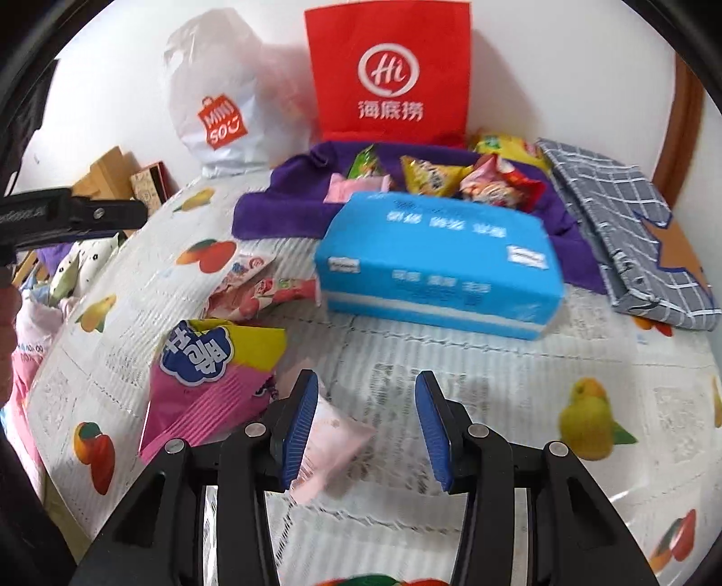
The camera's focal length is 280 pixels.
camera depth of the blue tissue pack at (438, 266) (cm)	15
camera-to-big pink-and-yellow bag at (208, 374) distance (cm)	11
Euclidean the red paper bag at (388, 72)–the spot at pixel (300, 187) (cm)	21
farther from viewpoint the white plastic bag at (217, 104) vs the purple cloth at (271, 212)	white plastic bag
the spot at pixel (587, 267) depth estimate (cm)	20
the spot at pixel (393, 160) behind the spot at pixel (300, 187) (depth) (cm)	6
